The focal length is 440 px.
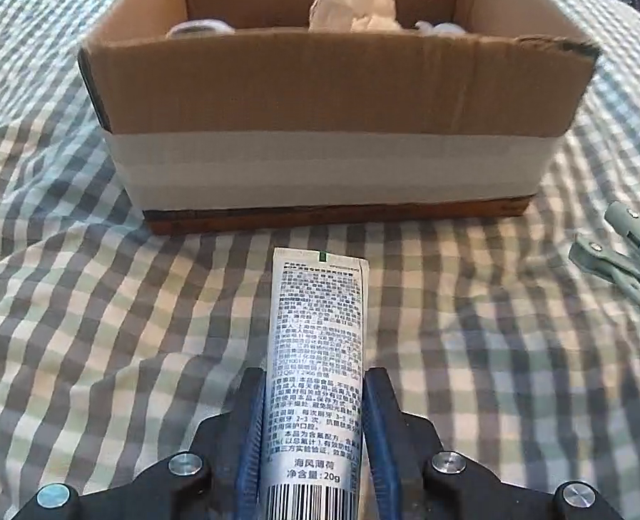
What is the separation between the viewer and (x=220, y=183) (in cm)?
19.1

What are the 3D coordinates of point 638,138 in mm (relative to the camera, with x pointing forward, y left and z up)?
(259, -240, 93)

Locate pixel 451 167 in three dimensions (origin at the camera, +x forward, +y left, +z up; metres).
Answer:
(0.193, -0.060, 0.043)

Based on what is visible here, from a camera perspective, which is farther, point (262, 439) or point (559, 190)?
point (559, 190)

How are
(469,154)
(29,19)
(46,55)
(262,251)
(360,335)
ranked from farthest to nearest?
(29,19) > (46,55) > (262,251) > (469,154) > (360,335)

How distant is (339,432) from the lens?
0.099 metres

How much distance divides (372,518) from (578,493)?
0.076 m

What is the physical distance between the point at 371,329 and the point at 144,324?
0.098 meters

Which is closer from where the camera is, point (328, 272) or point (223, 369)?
point (328, 272)

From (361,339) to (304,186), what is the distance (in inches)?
3.67

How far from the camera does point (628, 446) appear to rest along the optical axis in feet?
0.431

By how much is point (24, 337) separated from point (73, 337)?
0.078 ft

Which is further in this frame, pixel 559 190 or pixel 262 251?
pixel 559 190

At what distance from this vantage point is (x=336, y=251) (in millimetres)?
214

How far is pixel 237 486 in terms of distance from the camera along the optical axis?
0.245 feet

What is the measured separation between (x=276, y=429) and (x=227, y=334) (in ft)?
0.281

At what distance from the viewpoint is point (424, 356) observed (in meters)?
0.167

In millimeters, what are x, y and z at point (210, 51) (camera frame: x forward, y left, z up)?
(139, 38, 74)

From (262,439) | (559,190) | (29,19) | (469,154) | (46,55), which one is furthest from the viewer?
(29,19)

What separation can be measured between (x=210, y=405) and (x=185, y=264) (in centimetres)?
7.8

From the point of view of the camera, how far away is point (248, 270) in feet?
0.677

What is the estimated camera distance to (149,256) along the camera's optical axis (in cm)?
20.1

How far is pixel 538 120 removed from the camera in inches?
6.77
